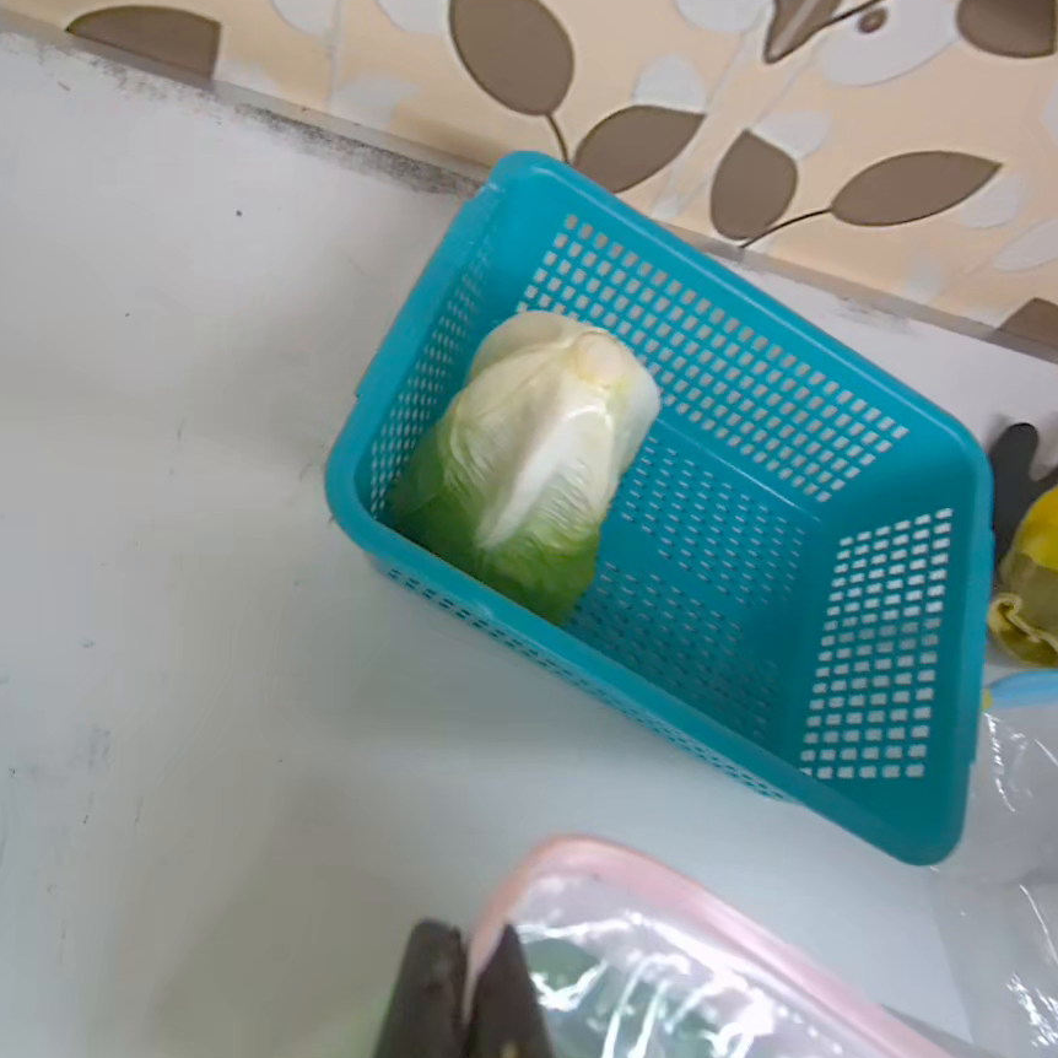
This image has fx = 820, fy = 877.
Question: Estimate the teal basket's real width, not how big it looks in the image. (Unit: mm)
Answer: ~358 millimeters

